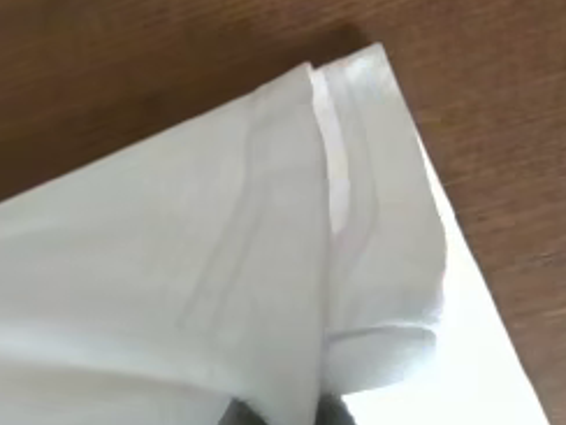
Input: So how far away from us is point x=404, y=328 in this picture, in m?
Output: Seen from the camera, point x=404, y=328 lies at a depth of 0.233 m.
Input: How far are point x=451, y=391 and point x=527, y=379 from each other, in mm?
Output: The direct distance between point x=451, y=391 and point x=527, y=379 works out to 25 mm.
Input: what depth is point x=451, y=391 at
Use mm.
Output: The camera is separated from point x=451, y=391 by 235 mm.
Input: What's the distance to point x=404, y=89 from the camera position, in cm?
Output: From the lens, point x=404, y=89 is about 23.9 cm away.
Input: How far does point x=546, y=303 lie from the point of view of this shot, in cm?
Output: Relative to the camera, point x=546, y=303 sits at a depth of 23.7 cm.
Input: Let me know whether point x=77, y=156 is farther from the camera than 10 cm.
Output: yep
